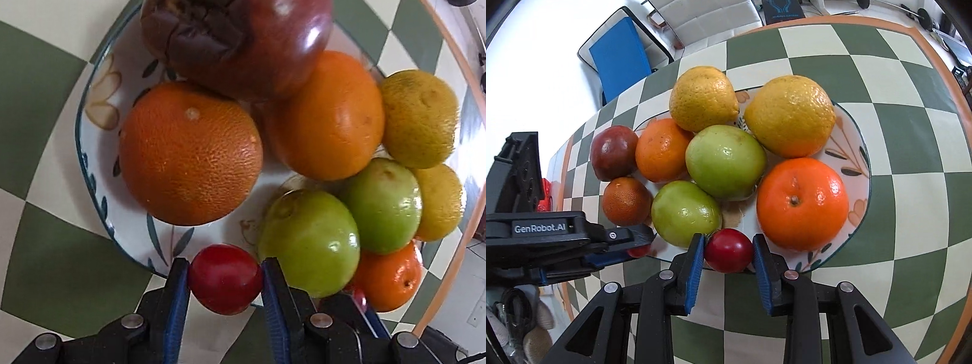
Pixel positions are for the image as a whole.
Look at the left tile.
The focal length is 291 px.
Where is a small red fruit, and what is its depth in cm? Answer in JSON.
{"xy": [225, 279], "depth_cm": 11.0}
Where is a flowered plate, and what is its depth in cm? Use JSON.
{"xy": [100, 104], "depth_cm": 10.3}
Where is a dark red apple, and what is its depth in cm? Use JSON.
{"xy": [245, 14], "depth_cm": 6.7}
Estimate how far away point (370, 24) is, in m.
0.17
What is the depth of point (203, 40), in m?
0.07
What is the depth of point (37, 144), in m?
0.12
